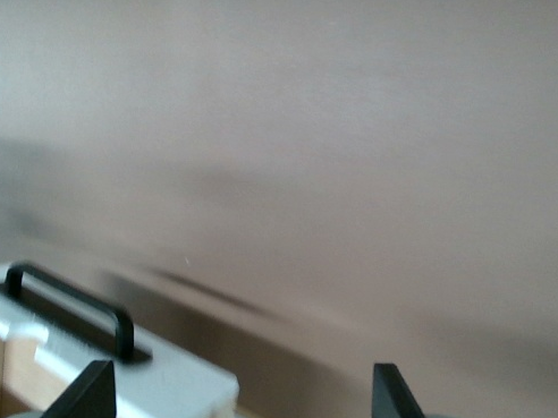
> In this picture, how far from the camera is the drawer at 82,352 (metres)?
0.330 m
